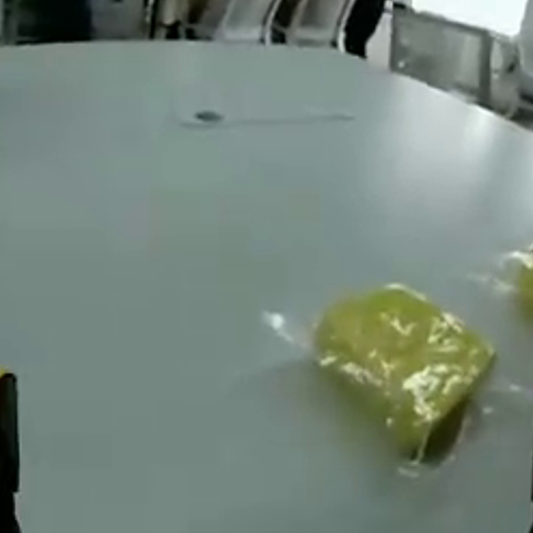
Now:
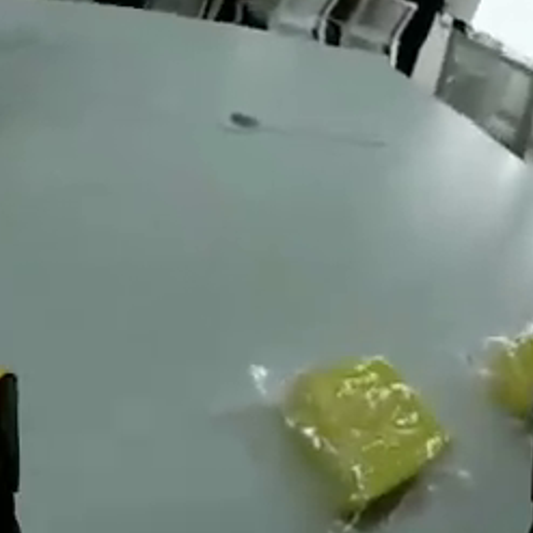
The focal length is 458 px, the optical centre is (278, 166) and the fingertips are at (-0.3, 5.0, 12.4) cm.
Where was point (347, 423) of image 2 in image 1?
[384, 354]
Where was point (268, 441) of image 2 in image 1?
[305, 390]
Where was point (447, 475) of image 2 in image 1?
[500, 394]
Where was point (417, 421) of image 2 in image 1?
[456, 340]
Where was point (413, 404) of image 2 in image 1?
[447, 325]
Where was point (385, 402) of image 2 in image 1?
[417, 328]
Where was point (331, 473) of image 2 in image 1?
[380, 405]
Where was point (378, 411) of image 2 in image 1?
[413, 337]
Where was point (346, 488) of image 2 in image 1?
[403, 415]
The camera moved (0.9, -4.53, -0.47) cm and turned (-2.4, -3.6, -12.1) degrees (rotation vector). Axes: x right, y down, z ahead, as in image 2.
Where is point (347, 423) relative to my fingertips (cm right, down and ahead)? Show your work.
Same point in image 1: (384, 354)
Lens distortion: too large to triangulate
Estimated depth ≈ 22.8 cm
Right of the camera ≈ 3.9 cm
Down from the camera ≈ 14.5 cm
From the fingertips = (right, down, depth) - fingertips = (3.9, 14.5, 22.8) - (-0.3, 5.0, 12.4) = (4.2, 9.5, 10.4) cm
Would the fingertips close on that exact spot? no
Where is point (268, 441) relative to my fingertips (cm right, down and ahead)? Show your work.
Same point in image 1: (305, 390)
Lens distortion: too large to triangulate
Estimated depth ≈ 24.0 cm
Right of the camera ≈ -0.6 cm
Down from the camera ≈ 16.5 cm
From the fingertips = (right, down, depth) - fingertips = (-0.6, 16.5, 24.0) - (-0.3, 5.0, 12.4) = (-0.3, 11.5, 11.6) cm
Would the fingertips close on that exact spot? no
